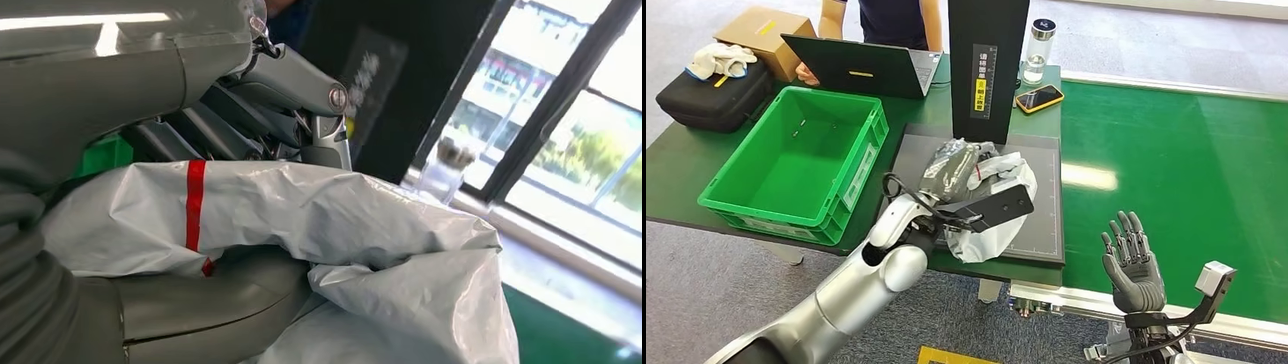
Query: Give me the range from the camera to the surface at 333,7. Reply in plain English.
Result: Its depth is about 310 millimetres.
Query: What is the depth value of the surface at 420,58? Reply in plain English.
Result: I'd estimate 301 millimetres.
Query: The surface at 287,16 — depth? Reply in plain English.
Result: It's roughly 920 millimetres from the lens.
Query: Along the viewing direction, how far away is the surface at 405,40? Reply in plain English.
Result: Around 300 millimetres.
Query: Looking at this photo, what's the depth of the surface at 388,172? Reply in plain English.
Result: Maybe 335 millimetres.
